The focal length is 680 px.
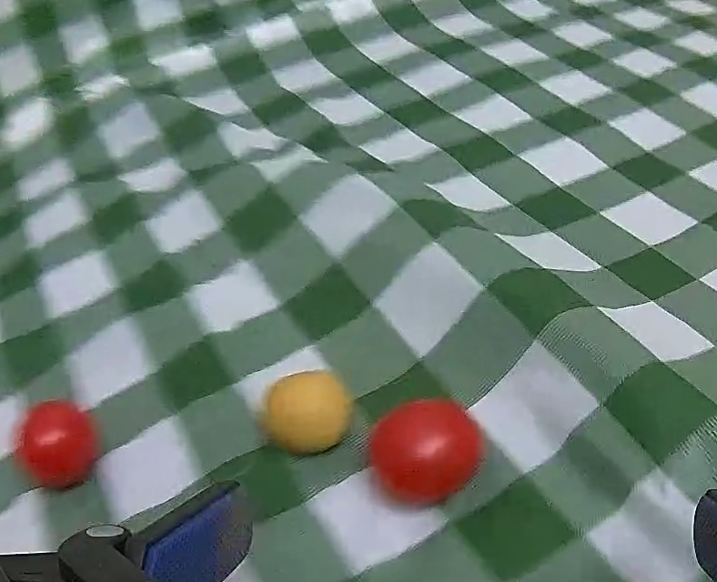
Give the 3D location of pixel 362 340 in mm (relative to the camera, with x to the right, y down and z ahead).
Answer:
(1, 17, 239)

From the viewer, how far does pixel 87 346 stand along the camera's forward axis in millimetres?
262

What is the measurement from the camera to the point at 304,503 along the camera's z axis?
0.639ft

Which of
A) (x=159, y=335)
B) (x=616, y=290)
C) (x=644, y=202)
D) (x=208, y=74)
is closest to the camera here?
(x=616, y=290)

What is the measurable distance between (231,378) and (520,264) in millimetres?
110

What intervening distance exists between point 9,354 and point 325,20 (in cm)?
30.9

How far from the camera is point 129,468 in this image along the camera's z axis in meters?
0.215

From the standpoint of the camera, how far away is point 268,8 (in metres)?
0.502

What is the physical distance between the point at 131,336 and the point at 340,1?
0.310 m

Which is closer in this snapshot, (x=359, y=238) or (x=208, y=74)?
(x=359, y=238)

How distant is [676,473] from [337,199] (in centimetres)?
17.4

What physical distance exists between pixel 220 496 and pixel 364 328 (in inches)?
4.97

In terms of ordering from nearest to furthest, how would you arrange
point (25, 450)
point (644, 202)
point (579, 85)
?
1. point (25, 450)
2. point (644, 202)
3. point (579, 85)

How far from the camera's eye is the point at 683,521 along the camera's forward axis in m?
0.163

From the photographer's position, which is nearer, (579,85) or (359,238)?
(359,238)

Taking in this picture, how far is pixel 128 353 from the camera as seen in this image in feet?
0.839

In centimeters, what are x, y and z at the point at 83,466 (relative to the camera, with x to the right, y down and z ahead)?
(-9.5, 5.7, 21.3)

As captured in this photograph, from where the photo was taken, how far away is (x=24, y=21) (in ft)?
1.431

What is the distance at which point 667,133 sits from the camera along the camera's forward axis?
323mm

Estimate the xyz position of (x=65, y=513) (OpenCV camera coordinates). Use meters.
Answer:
(-0.101, 0.072, 0.206)

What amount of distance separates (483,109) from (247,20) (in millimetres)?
238

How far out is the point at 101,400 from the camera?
240 millimetres
